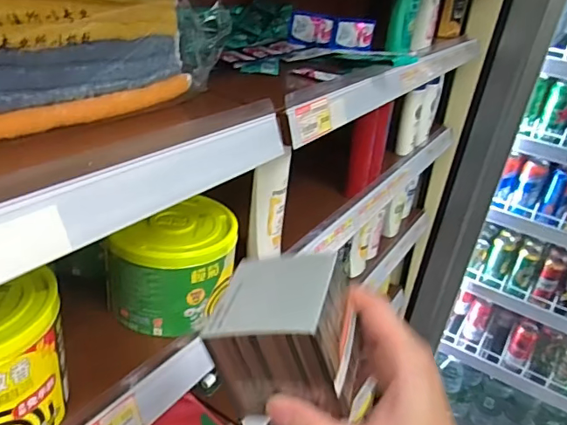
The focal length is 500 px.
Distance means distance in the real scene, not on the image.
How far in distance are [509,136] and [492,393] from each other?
1.134m

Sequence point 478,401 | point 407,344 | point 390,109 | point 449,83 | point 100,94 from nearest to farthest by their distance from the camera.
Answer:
point 407,344, point 100,94, point 390,109, point 449,83, point 478,401

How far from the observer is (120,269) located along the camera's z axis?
499 mm

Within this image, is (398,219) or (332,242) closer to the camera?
(332,242)

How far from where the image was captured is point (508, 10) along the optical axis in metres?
1.222

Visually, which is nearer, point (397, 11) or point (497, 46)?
point (397, 11)

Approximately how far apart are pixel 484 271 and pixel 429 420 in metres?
1.530

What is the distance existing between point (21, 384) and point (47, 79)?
22.1cm

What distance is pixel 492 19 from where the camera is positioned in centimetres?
124.5

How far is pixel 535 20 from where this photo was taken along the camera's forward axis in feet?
3.937

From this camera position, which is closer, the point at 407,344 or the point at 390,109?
the point at 407,344

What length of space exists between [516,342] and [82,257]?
1571 millimetres

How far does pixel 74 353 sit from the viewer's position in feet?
1.972

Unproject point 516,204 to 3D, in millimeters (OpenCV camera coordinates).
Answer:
(713, -24, 1536)

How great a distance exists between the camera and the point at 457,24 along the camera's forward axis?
117.7cm

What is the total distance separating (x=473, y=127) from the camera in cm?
137.6

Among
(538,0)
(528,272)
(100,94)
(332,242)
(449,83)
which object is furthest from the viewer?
(528,272)

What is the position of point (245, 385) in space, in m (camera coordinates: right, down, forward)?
(-0.021, 0.098, 0.284)

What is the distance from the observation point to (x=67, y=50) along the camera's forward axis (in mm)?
372

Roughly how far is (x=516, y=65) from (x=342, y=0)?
0.492 metres

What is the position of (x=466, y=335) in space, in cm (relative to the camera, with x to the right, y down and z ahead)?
(67.9, 45.8, 186.7)

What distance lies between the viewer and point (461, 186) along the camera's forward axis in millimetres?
1478

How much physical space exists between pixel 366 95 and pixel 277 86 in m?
0.122
